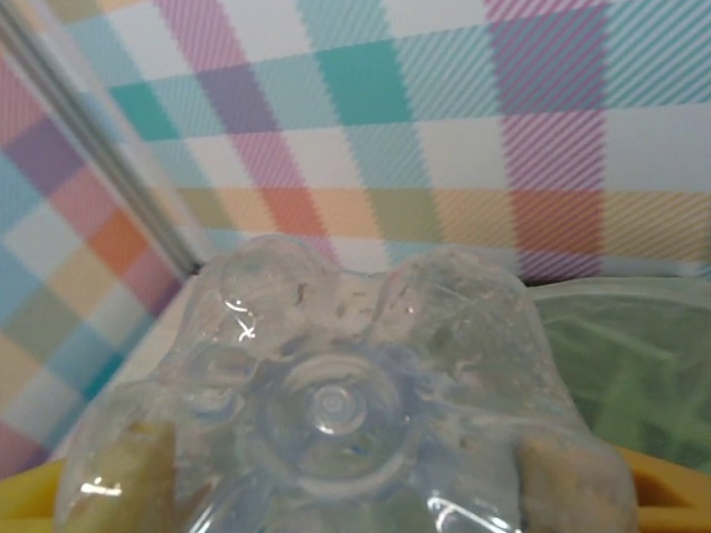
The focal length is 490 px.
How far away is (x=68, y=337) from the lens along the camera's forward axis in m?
0.75

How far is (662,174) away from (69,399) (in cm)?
84.3

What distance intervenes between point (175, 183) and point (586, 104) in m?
0.59

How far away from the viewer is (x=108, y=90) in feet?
2.19

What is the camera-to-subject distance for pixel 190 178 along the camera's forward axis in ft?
2.43

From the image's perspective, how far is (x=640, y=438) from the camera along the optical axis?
1.093 ft

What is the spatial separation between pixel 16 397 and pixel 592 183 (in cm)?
79.4

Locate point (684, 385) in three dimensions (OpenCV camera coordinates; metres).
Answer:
(0.179, 0.065, 0.273)

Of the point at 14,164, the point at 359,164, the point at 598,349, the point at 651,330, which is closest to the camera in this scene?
the point at 651,330

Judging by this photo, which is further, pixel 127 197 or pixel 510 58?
pixel 127 197

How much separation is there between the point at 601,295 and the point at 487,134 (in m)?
0.27

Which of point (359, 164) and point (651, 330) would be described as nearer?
point (651, 330)

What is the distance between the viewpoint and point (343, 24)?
0.46 m

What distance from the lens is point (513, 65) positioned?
42.6cm

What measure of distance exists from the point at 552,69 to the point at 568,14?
4.5 centimetres

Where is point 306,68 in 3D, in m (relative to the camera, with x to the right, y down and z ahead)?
(-0.052, -0.208, 0.512)

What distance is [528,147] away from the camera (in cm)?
47.7

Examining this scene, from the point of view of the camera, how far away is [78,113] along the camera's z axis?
0.70 m

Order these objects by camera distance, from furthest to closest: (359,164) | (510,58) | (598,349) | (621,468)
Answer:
(359,164) → (510,58) → (598,349) → (621,468)

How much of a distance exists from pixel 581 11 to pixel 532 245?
0.26m

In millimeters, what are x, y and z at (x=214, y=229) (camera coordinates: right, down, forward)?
(-238, -62, 823)

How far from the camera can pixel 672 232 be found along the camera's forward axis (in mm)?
482

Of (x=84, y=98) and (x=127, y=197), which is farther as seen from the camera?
(x=127, y=197)
